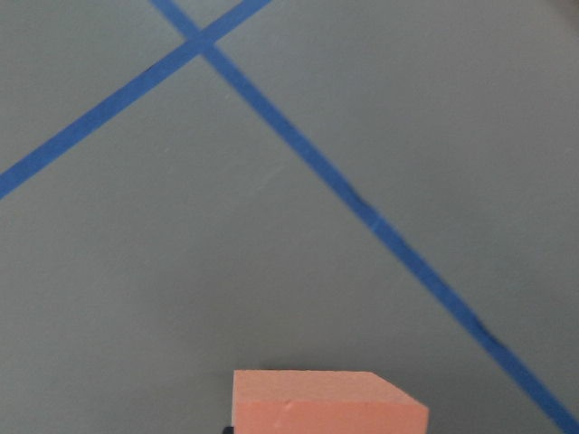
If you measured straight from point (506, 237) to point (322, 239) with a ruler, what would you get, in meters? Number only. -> 0.103
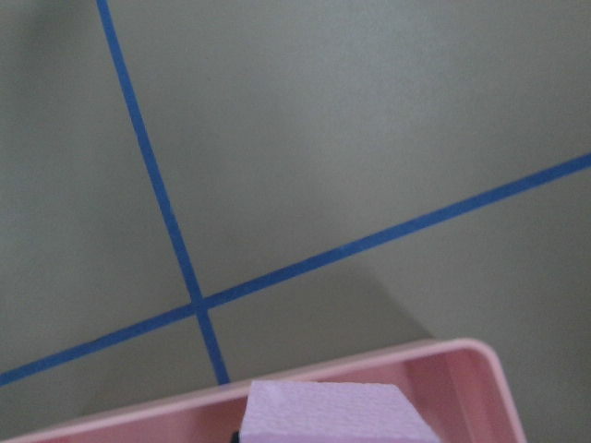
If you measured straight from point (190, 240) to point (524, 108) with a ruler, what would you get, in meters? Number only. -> 0.266
